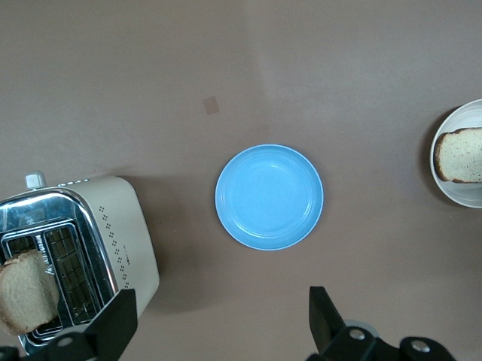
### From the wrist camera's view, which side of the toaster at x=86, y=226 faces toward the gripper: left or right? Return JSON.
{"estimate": "right"}

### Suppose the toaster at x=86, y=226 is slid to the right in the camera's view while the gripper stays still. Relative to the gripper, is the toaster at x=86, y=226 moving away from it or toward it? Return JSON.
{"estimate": "toward it"}

